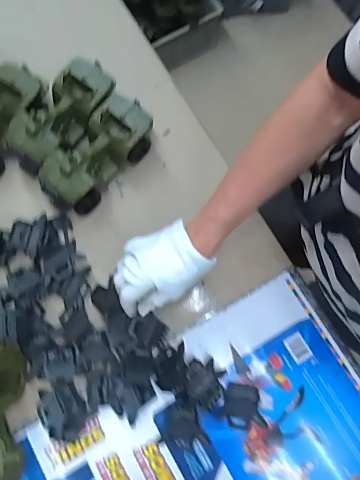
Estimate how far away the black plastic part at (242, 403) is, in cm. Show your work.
Endpoints: (245, 383), (245, 430)
True span: about 6.2 cm
Span in pixels = 430 - 383 = 47 px
Focal length: about 370 px
Depth = focal length * true span / span in pixels = 370 * 6.2 / 47 = 48.8 cm
